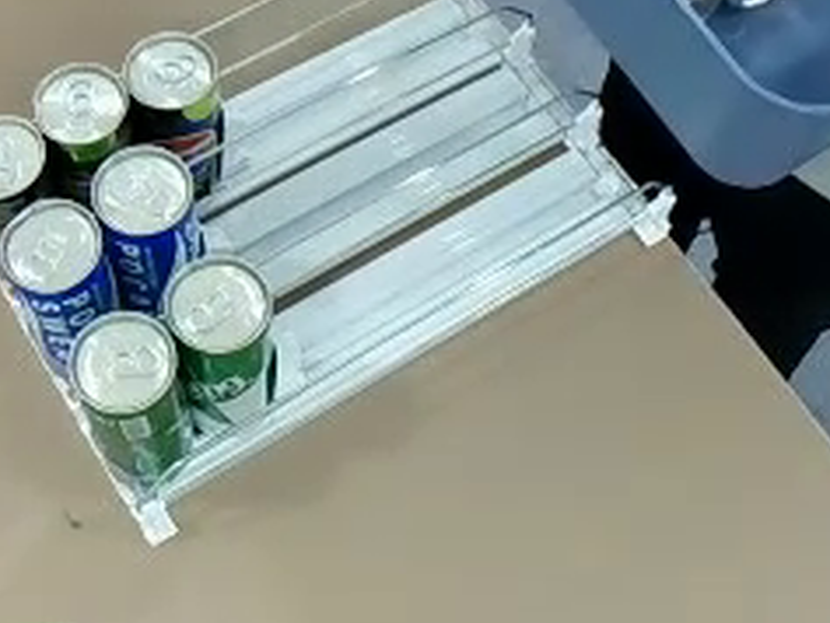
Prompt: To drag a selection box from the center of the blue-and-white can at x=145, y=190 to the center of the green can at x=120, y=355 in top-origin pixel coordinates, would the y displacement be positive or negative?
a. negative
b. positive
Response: b

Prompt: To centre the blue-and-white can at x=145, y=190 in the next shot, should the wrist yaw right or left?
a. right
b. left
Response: b

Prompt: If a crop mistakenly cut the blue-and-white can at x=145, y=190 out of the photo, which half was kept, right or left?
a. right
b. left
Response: a

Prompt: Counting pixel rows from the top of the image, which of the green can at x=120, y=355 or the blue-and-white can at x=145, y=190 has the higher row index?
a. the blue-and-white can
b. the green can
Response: b

